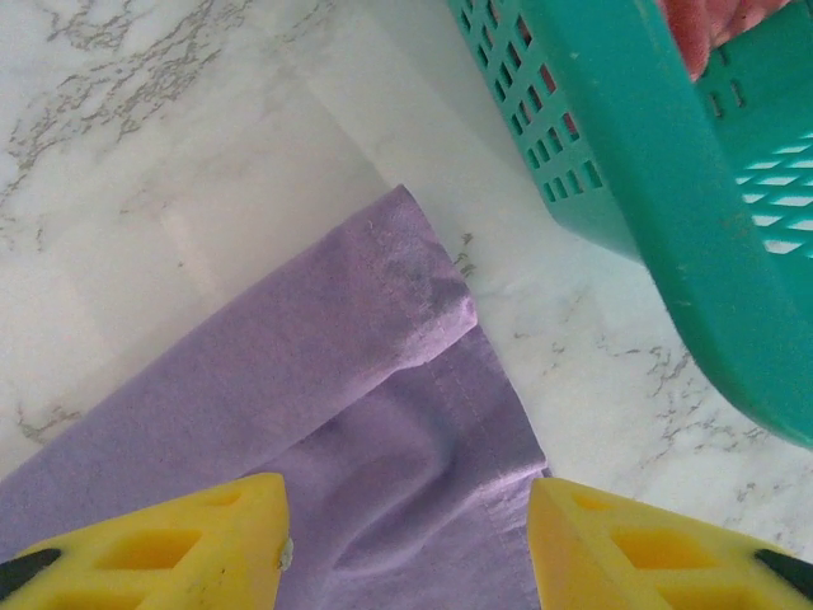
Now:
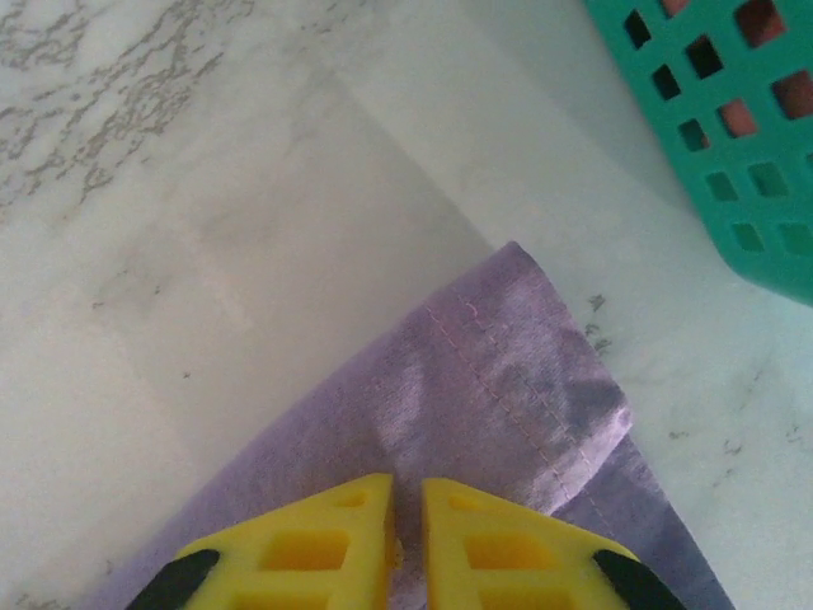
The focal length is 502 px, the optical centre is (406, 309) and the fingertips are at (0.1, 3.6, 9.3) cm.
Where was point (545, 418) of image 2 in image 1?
[415, 297]
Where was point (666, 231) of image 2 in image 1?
[516, 193]
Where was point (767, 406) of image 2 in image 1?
[584, 321]
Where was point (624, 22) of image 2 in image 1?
[477, 49]
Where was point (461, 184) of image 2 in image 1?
[378, 150]
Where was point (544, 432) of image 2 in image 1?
[414, 307]
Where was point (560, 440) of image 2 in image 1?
[424, 312]
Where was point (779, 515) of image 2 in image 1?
[589, 398]
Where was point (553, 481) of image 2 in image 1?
[419, 340]
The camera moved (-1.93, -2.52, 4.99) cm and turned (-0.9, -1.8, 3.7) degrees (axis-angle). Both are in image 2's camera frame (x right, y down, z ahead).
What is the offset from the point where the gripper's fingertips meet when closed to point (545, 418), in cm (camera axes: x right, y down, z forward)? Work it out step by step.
In image 1: (415, 297)
Lens distortion: small
With the camera's turn undone = (415, 297) rotated by (0.9, 1.8, -3.7) degrees = (430, 288)
Disparity in y = 288 − 418 = -130 px
Pixels from centre = 288 − 309 = -21 px
Depth = (focal length × move down − pixels from centre × move ahead) / disparity = (502 × (-2.52) − (-21) × 4.99) / (-130) = (-1265.04 − (-104.79)) / (-130) = -1160.25 / (-130) = 8.9 cm
Right of the camera = (x − centre x) × depth / focal length = (545 − 406) × 8.9 / 502 = 2.5 cm
Down from the camera = (y − centre y) × depth / focal length = (418 − 309) × 8.9 / 502 = 1.9 cm
From the fingertips = (right, down, depth) − fingertips = (2.5, 1.9, 8.9) − (0.1, 3.6, 9.3) = (2.4, -1.7, -0.4) cm
Between the fingers? maybe
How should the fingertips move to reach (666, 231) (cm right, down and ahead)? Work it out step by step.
In image 1: (516, 193)
Lens distortion: small
With the camera's turn undone = (516, 193) rotated by (0.9, 1.8, -3.7) degrees = (525, 176)
Disparity in x = 525 − 666 = -141 px
Pixels from centre = 525 − 406 = 119 px
Depth = (focal length × move right − pixels from centre × move ahead) / disparity = (502 × (-1.93) − 119 × 4.99) / (-141) = (-968.86 − 593.81) / (-141) = -1562.67 / (-141) = 11.1 cm
Right of the camera = (x − centre x) × depth / focal length = (666 − 406) × 11.1 / 502 = 5.7 cm
Down from the camera = (y − centre y) × depth / focal length = (231 − 309) × 11.1 / 502 = -1.7 cm
From the fingertips = (right, down, depth) − fingertips = (5.7, -1.7, 11.1) − (0.1, 3.6, 9.3) = (5.6, -5.3, 1.8) cm
Between the fingers? no
